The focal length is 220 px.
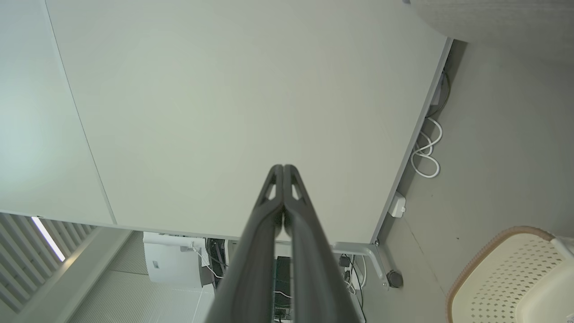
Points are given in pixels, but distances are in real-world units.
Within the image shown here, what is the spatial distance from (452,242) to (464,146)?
11.34 inches

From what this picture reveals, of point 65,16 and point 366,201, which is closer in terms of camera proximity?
point 65,16

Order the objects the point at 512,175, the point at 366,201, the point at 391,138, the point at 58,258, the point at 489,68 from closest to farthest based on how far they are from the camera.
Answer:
the point at 512,175 < the point at 489,68 < the point at 391,138 < the point at 366,201 < the point at 58,258

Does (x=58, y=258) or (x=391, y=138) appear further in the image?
(x=58, y=258)

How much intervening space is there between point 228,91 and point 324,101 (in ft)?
1.00

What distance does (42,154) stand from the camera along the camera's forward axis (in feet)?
2.68

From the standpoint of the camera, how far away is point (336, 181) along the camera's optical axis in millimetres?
857

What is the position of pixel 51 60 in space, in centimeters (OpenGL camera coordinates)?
(-72.9, 31.2, -64.4)

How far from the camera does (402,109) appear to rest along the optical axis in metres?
0.71

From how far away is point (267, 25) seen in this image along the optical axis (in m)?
0.60

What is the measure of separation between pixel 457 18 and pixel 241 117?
1.946ft

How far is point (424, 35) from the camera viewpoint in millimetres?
608

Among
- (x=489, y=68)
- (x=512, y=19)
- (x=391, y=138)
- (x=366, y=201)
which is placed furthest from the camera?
(x=366, y=201)

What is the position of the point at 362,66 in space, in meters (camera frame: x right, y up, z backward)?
(0.232, 0.282, -0.651)

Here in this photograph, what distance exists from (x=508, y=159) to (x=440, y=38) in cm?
37.3

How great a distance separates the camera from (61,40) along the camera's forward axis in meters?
0.62

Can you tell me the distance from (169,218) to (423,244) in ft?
3.37

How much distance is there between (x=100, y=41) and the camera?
2.046 ft

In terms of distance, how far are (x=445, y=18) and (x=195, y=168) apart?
81.8 cm

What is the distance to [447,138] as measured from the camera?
0.69 meters

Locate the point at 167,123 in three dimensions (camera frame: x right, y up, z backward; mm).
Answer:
(-404, 128, -748)

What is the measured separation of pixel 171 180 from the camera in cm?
86.8
